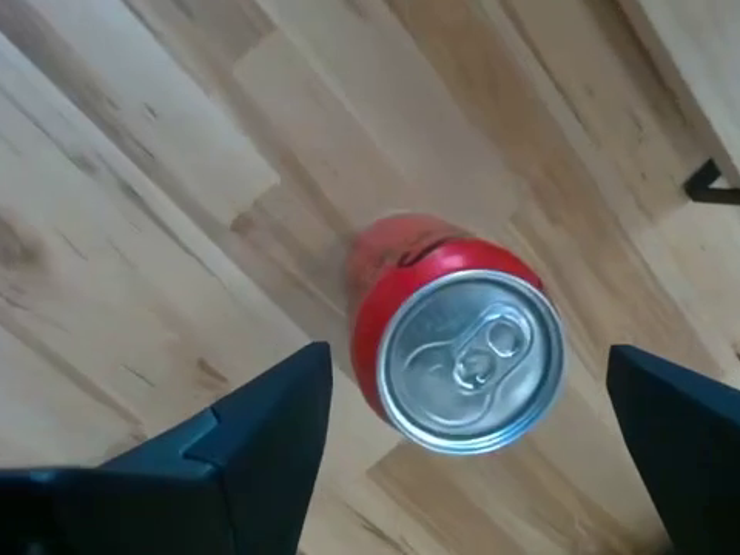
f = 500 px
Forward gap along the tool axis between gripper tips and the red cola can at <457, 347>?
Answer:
approx. 27 millimetres
